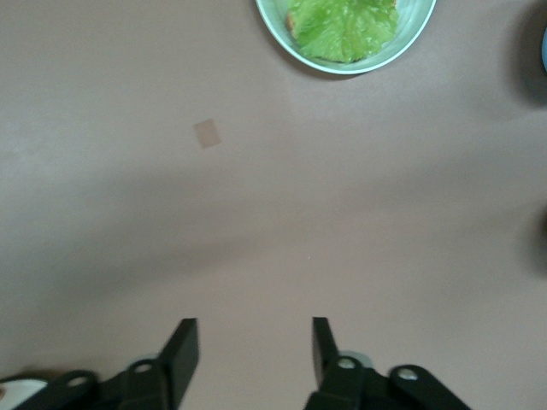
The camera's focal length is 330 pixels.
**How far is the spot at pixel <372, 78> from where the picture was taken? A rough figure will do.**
The spot at pixel <372, 78> sits about 0.39 m away.

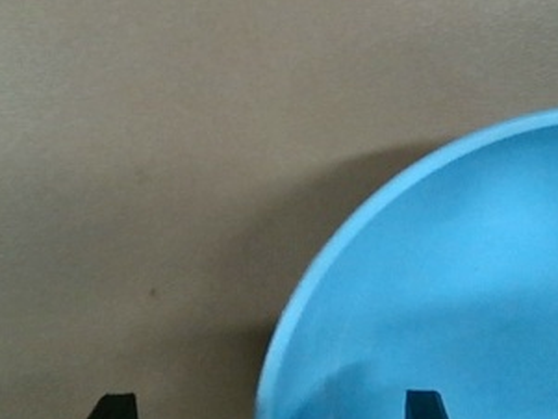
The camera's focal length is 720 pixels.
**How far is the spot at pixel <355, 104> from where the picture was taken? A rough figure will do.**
The spot at pixel <355, 104> sits about 0.18 m away.

